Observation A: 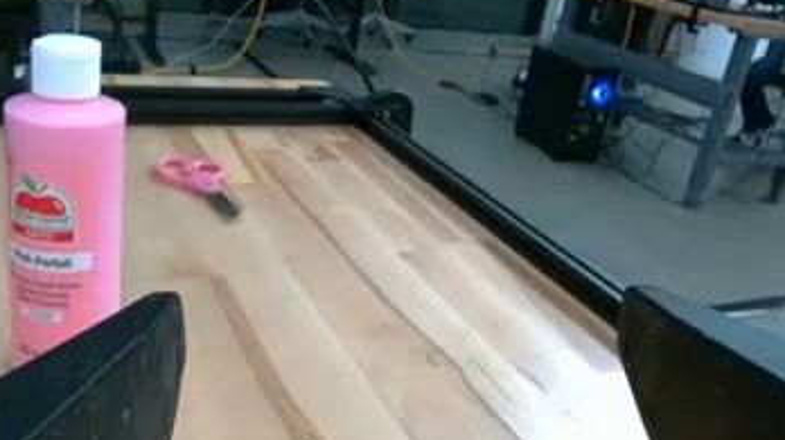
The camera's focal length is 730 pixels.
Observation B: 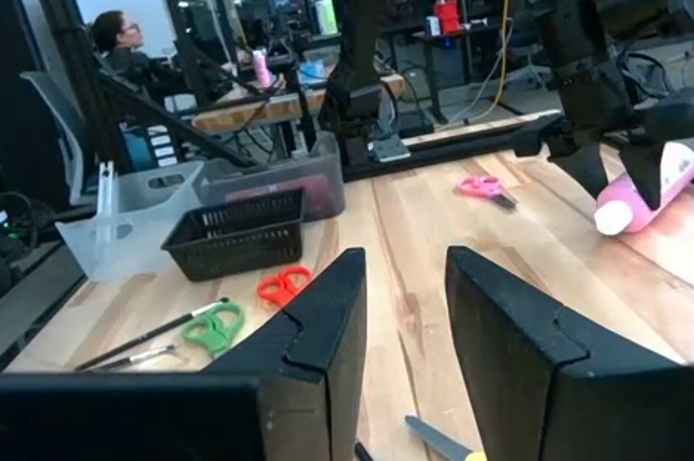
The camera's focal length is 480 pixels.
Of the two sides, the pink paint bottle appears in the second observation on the right.
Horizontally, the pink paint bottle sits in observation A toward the left.
